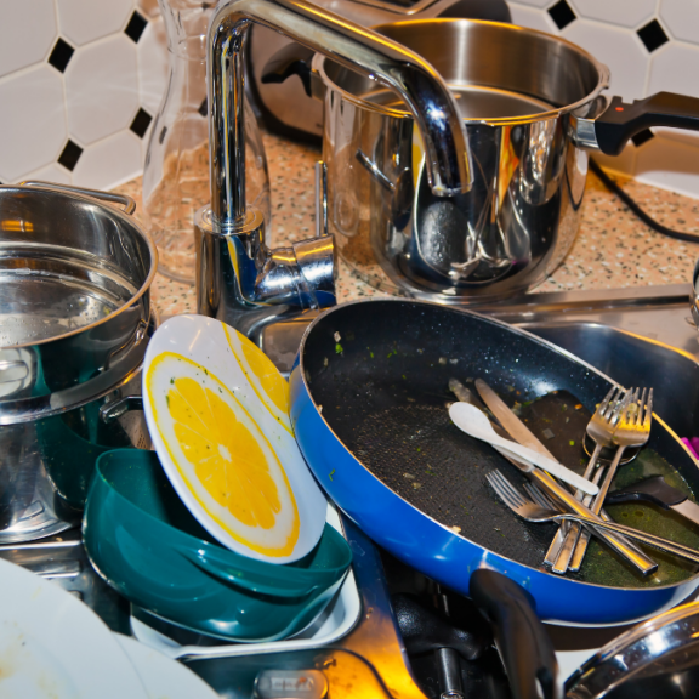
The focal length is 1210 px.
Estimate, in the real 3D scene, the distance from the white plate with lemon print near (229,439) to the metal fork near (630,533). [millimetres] 233
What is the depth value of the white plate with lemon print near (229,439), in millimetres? 691
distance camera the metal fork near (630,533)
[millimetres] 686
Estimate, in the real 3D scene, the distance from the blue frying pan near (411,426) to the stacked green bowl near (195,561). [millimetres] 225
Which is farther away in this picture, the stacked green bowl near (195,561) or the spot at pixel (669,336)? spot at pixel (669,336)
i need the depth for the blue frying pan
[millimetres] 793
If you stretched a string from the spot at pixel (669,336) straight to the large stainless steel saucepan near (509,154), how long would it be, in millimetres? 203
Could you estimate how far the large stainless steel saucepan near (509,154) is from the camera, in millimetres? 833
